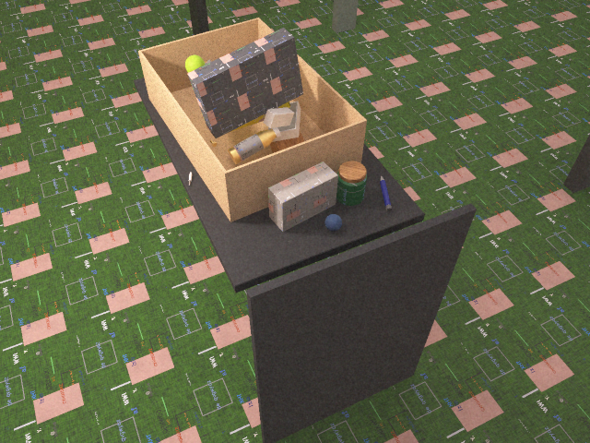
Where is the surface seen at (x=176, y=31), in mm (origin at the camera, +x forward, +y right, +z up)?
(3307, -723, 1156)

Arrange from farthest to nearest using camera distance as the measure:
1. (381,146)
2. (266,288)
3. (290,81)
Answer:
1. (381,146)
2. (290,81)
3. (266,288)

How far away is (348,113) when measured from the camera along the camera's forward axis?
144.2cm

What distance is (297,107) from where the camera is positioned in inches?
59.86

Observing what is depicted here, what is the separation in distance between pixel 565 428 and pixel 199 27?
2261 millimetres

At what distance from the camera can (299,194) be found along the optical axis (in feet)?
4.263

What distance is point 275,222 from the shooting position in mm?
1376

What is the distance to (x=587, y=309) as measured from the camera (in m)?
2.015

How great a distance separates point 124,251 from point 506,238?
1561 mm

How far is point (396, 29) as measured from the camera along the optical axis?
3347mm

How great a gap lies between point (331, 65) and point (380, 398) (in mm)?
1960

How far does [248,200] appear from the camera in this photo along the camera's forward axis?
1.359 m

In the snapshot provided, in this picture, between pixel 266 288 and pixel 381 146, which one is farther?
pixel 381 146

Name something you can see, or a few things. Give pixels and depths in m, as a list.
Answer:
- block (278, 117): 1.420 m
- box (247, 82): 1.351 m

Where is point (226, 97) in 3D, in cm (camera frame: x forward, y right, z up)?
(134.8, -17.1, 30.8)

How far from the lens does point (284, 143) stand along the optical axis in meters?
1.500

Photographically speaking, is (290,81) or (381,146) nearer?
(290,81)

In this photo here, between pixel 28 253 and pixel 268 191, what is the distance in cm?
133.2
